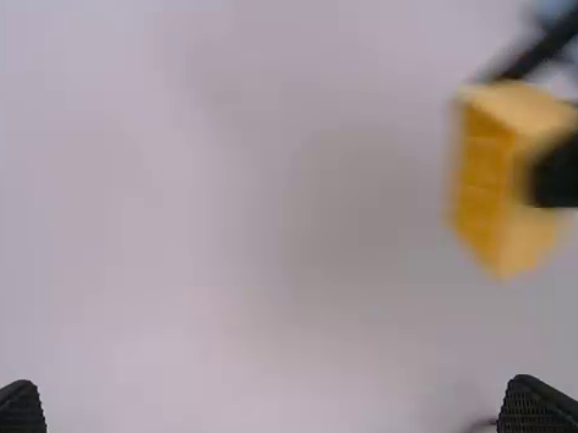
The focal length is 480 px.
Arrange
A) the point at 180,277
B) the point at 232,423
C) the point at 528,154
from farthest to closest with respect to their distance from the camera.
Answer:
the point at 180,277 → the point at 232,423 → the point at 528,154

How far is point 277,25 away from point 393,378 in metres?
0.24

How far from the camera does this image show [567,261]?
13.72 inches

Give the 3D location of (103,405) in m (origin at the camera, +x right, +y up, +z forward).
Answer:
(-0.070, -0.072, 0.176)

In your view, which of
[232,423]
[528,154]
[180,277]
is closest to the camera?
[528,154]

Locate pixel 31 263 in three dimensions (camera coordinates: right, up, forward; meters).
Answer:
(-0.105, -0.019, 0.189)

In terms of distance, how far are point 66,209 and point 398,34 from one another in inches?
12.02

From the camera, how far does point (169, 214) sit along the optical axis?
228 mm

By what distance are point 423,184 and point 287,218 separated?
0.11m

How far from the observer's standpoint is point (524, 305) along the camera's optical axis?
0.31 meters

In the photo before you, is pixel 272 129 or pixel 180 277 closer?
pixel 180 277

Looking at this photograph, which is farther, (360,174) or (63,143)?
(360,174)

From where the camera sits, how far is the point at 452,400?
0.25 meters

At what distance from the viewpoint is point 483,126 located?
12.7 cm

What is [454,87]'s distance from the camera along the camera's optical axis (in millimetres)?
398

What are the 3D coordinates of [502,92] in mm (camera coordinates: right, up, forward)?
(60, 35, 138)

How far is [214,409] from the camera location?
0.633ft

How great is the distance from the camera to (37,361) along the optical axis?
6.83 inches

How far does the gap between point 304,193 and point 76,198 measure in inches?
4.72

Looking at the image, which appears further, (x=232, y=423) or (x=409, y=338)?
(x=409, y=338)

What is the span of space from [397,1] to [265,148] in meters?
0.24

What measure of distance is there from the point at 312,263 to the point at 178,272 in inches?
2.83

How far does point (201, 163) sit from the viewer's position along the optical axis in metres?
0.25
